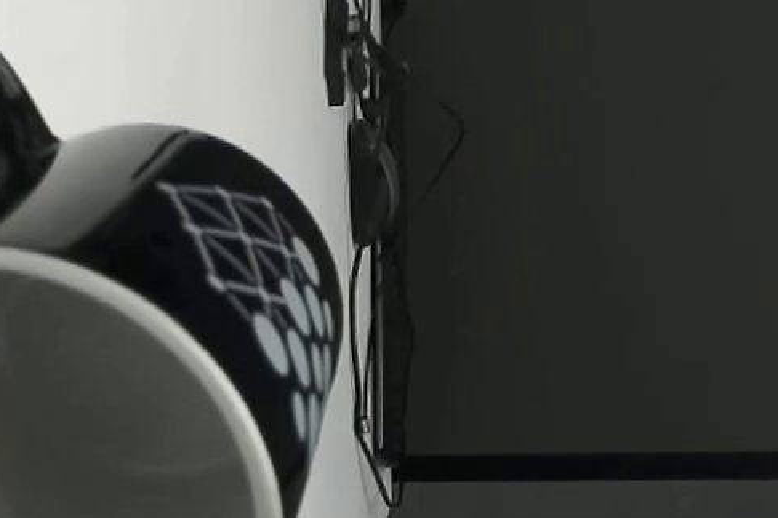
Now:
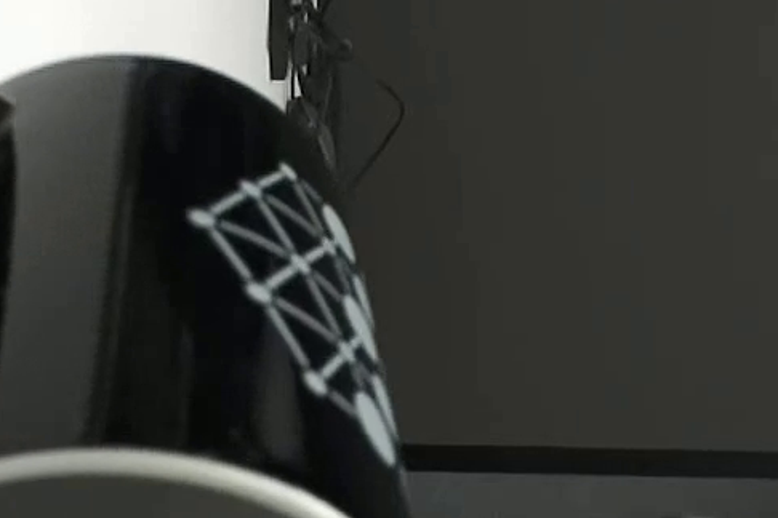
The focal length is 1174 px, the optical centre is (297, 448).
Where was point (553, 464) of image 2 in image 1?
[635, 468]
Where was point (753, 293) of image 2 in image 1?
out of view
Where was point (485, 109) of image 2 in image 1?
[550, 122]
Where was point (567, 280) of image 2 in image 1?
[640, 285]
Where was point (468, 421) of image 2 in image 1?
[547, 429]
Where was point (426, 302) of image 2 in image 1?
[500, 314]
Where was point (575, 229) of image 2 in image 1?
[645, 234]
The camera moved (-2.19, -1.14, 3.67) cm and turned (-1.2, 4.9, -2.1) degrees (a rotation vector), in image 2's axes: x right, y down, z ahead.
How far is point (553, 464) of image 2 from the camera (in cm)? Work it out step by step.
Match in image 1: (635, 468)
Lens distortion: small
With the camera's turn undone = (635, 468) rotated by (1.2, -4.9, 2.1) degrees = (528, 454)
Shift in x = 528 - 553 = -25 px
Pixels from centre = 528 - 297 = 231 px
Depth = (focal length × move right - pixels from centre × move ahead) / shift = (1174 × (-2.19) - 231 × 3.67) / (-25) = (-2571.06 - 847.77) / (-25) = -3418.83 / (-25) = 136.8 cm
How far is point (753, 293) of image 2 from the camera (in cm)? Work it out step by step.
Match in image 1: out of view, so can't triangulate
Depth ≈ 129.4 cm
